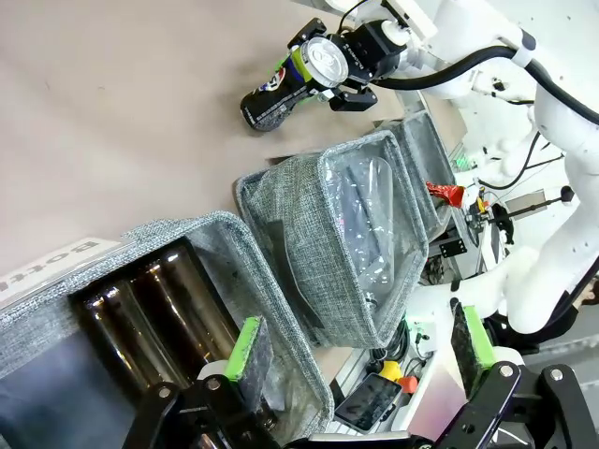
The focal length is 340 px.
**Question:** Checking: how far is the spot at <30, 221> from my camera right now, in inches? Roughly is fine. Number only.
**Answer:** 8

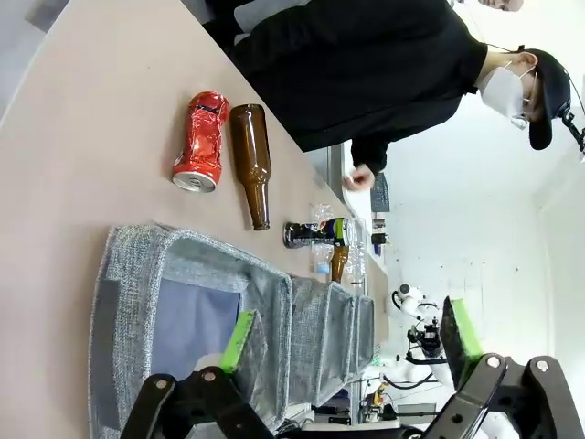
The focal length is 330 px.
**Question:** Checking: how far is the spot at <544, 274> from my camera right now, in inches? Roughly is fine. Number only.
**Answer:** 104

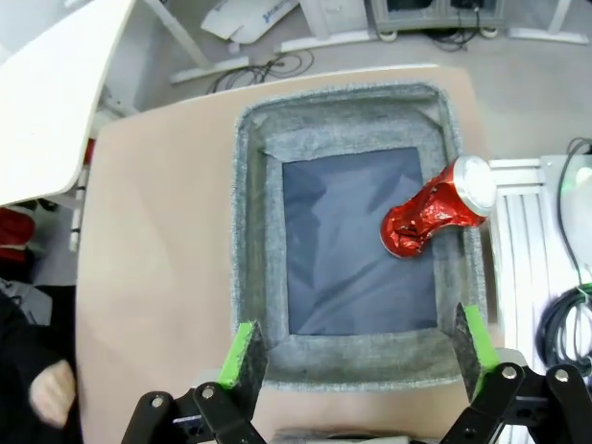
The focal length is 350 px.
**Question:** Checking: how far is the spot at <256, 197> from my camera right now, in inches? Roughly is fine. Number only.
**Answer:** 16

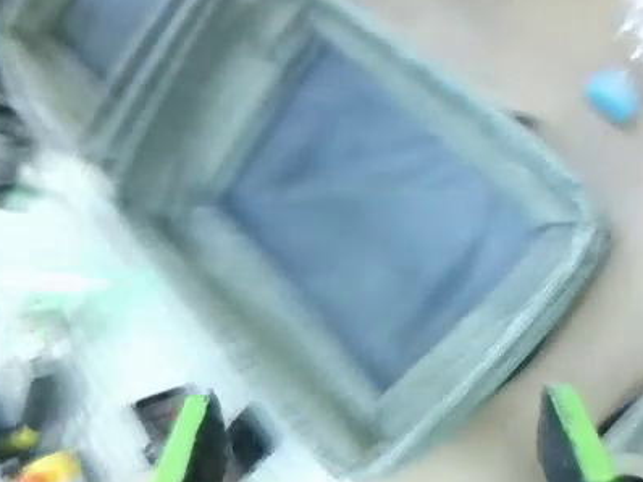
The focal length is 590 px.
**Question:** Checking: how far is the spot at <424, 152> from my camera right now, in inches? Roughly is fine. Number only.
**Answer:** 15

